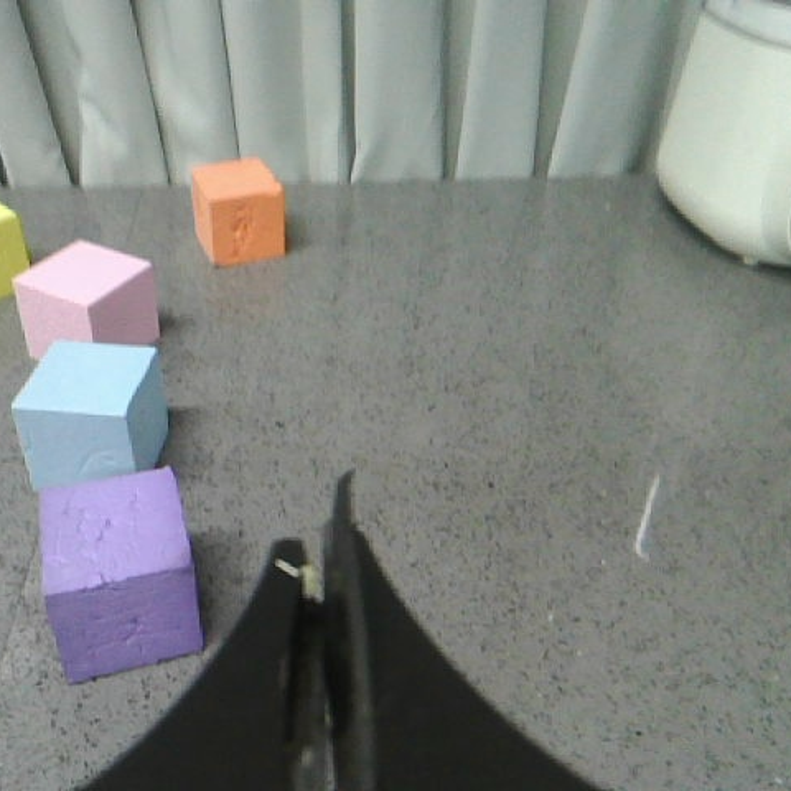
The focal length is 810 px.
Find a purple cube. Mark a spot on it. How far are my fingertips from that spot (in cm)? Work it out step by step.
Where the fingertips would meet: at (327, 599), depth ≈ 11.7 cm
Purple cube: at (116, 547), depth ≈ 33.3 cm
Forward = object depth − fingertip depth = 33.3 − 11.7 = 21.6 cm
Right of the fingertips ≈ -8.1 cm
Down from the fingertips ≈ 3.8 cm
Distance = √(forward² + right² + down²) = √(21.6² + (-8.1)² + 3.8²) = 23.4 cm
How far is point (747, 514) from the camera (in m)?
0.428
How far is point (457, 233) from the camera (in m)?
0.684
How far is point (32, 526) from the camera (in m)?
0.422
